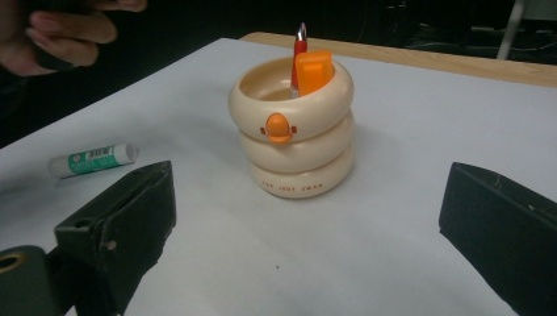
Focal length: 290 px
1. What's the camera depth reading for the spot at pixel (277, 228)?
It's 24.1 centimeters away.
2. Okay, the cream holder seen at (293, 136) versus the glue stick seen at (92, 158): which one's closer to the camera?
The cream holder.
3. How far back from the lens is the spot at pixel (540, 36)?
Roughly 153.4 centimeters.
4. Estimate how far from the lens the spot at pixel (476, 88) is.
Its depth is about 33.6 centimeters.
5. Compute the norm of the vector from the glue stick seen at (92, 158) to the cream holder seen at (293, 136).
Around 26.5 centimeters.
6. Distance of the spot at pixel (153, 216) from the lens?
The camera is 7.3 centimeters from the spot at pixel (153, 216).
